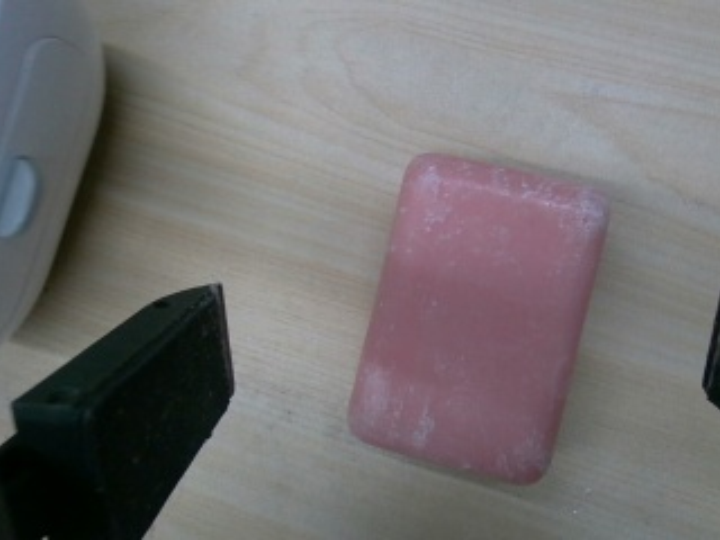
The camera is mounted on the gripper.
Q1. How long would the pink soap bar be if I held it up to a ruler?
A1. About 0.075m.

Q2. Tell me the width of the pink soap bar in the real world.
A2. About 0.051m.

